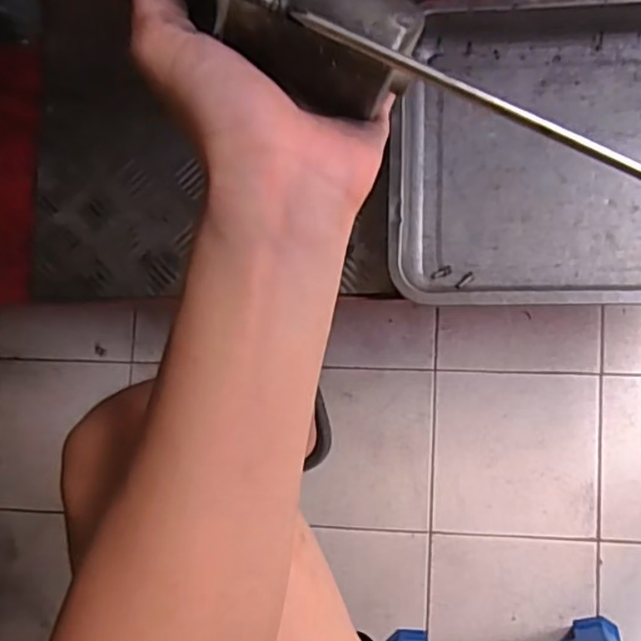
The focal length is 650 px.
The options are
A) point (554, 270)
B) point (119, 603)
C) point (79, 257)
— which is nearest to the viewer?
point (119, 603)

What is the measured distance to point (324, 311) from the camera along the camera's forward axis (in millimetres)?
262

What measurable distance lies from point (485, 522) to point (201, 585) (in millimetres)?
583

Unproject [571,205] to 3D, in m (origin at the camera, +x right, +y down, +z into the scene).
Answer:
(0.244, -0.109, 0.621)

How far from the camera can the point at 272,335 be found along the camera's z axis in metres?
0.248

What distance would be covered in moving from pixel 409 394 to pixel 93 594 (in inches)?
23.31

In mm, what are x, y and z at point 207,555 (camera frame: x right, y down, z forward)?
(-42, 90, 243)

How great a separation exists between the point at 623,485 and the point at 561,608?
0.164 metres

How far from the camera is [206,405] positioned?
245 mm

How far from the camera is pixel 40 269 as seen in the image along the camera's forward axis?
72.9cm

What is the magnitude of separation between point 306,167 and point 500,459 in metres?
0.608

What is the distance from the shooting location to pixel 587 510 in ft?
2.390

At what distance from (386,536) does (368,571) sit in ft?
0.156

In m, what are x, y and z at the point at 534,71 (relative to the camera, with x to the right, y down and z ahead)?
(0.216, -0.244, 0.657)

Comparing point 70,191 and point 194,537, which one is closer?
point 194,537

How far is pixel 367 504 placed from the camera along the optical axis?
2.561 feet

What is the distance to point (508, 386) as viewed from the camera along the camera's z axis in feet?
2.552

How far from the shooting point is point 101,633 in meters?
0.236

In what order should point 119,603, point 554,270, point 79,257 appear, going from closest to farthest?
point 119,603 → point 554,270 → point 79,257

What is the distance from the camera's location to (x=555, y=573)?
0.722 m

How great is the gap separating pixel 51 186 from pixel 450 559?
0.615 m

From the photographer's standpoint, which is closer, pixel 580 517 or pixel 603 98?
pixel 603 98

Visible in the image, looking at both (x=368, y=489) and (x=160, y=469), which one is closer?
(x=160, y=469)
